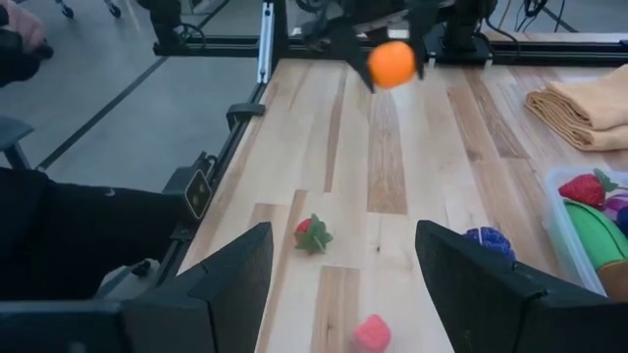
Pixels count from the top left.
Operator: Measure how far the orange ball is from the gripper's fingertips. (Unit: millimeters)
Robot: 288 millimeters
Operator: quick check: the strawberry at (312, 236) left or right of the tool tip
Robot: left
Operator: How far is it, along the gripper's heading, from the fingertips to the strawberry at (312, 236) in millimeters?
Robot: 179 millimeters
